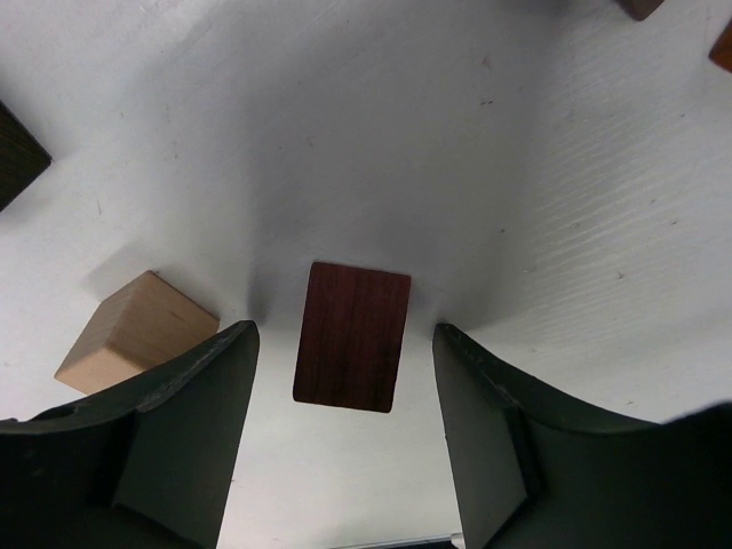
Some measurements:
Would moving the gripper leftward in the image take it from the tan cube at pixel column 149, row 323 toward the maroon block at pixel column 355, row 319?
No
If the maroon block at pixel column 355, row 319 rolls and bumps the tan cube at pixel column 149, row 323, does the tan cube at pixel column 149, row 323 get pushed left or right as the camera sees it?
Left
